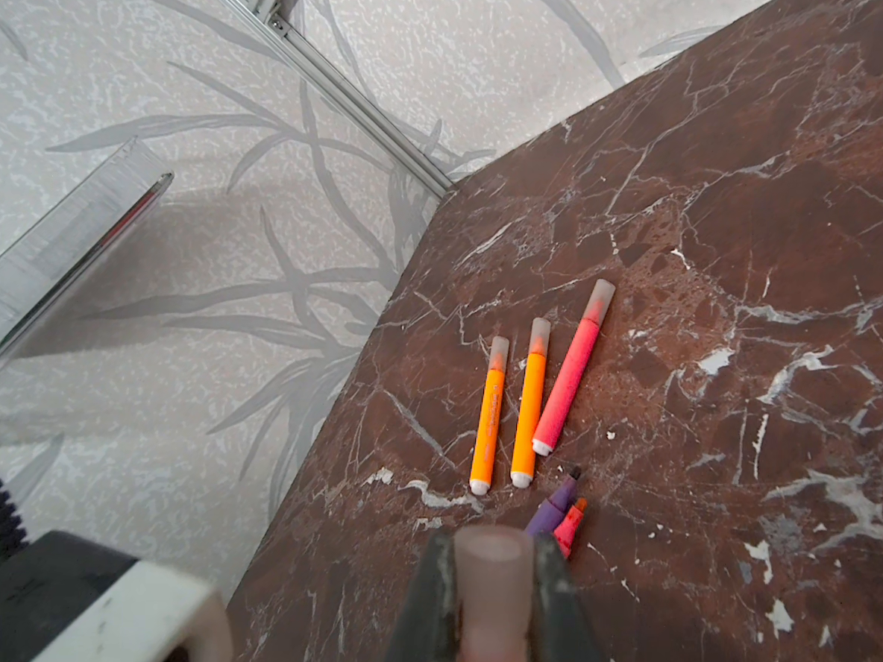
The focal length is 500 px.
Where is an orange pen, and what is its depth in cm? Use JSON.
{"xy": [481, 478], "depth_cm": 37.2}
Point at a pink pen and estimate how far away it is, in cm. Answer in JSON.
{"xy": [565, 388], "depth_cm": 36.1}
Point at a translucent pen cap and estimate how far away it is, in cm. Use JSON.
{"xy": [540, 323], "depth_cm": 43.2}
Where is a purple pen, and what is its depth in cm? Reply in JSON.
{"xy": [555, 507], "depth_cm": 30.8}
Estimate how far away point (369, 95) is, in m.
0.85
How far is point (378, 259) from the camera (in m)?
0.85
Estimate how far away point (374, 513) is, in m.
0.47
